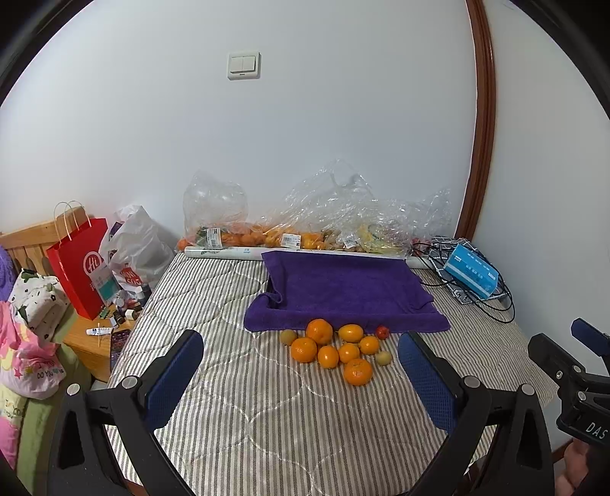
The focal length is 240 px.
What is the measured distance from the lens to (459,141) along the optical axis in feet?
1.912

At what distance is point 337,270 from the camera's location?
0.558m

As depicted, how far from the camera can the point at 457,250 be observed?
526 mm

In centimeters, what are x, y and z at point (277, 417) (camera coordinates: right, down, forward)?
(-3.1, 20.2, 26.1)

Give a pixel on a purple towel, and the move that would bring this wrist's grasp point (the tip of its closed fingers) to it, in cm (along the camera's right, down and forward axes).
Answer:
(343, 290), offset (9.2, 2.1, 36.9)

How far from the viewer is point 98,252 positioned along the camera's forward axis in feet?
1.532

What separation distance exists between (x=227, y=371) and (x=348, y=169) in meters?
0.596

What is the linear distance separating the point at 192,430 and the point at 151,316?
255mm

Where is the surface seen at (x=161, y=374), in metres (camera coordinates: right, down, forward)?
(-0.052, 0.041, 0.070)

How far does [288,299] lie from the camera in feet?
1.518

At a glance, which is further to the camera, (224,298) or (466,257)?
(466,257)

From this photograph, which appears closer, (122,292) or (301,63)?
(301,63)

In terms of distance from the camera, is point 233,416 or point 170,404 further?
point 233,416

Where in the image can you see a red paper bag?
(77,263)

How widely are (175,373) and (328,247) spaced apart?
1.848 ft

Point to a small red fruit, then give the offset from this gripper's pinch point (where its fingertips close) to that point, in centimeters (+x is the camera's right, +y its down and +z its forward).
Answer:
[382,332], offset (14.4, 8.3, 25.2)

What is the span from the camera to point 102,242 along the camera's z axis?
0.484 metres

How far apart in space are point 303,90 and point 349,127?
167 mm

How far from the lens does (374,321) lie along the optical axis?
1.290 ft

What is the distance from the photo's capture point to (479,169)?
59.8cm
